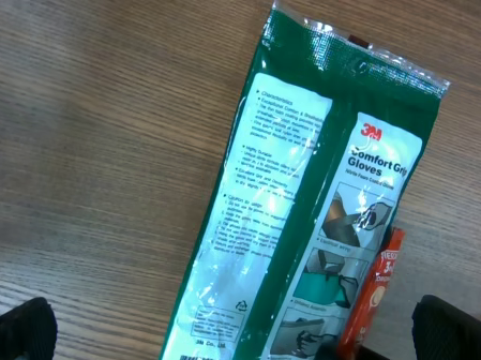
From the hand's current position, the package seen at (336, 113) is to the right.
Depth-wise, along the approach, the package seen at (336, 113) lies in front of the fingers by 15.3 centimeters.
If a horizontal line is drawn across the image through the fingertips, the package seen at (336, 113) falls above it.
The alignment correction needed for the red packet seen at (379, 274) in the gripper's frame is 10.4 centimeters right and 8.9 centimeters down.
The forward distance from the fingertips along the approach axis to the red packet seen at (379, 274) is 12.7 centimeters.
